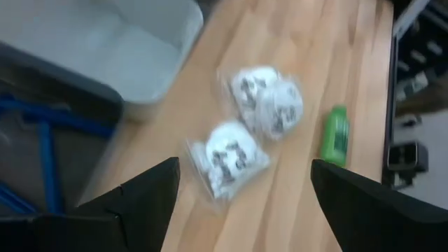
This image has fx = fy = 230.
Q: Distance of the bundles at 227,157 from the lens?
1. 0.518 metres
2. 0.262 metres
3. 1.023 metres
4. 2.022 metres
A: 2.
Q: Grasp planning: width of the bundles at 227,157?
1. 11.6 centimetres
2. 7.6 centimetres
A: 2.
